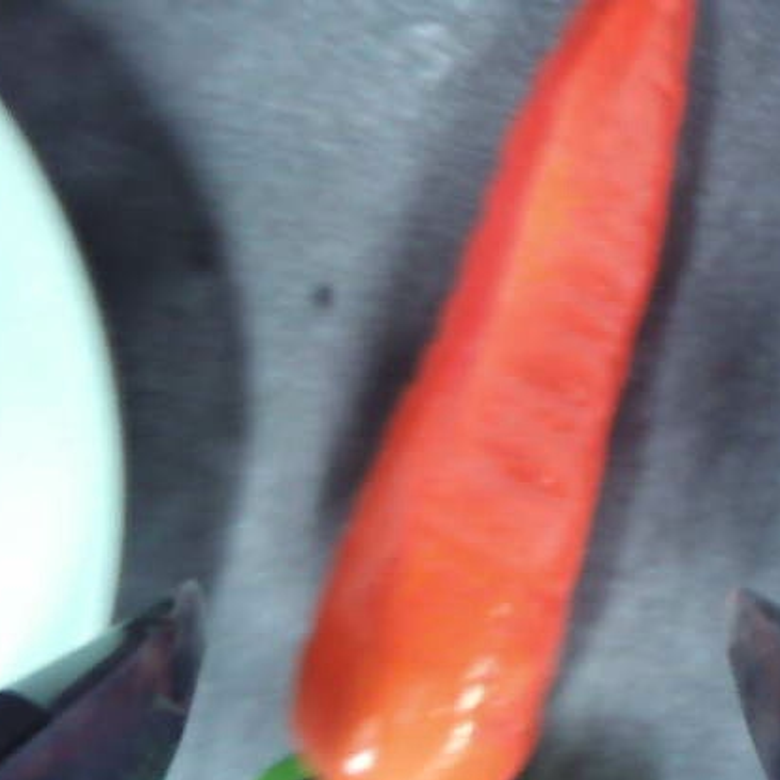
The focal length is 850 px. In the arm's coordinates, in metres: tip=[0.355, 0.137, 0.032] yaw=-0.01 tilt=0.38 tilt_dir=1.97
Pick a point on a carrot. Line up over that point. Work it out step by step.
Carrot: pixel (502, 455)
Spot straight below the gripper: (468, 613)
Error right in the image ≈ 0.006 m
Error up in the image ≈ 0.025 m
Image right, in the arm's axes = (cos(yaw), sin(yaw)) = (cos(-0.01), sin(-0.01)) = (1.000, -0.010)
Image up, in the arm's axes = (-sin(yaw), cos(yaw)) = (0.010, 1.000)
Move = error right · image right + error up · image up = 0.006 · (1.000, -0.010) + 0.025 · (0.010, 1.000) = (0.006, 0.025) m
Goal = tip + move = (0.355, 0.137) + (0.006, 0.025) = (0.361, 0.162) m
Distance to move = √(0.006² + 0.025²) = 0.026 m
Lined up already (within 0.02 m)? 0.026 ≥ 0.02, so no
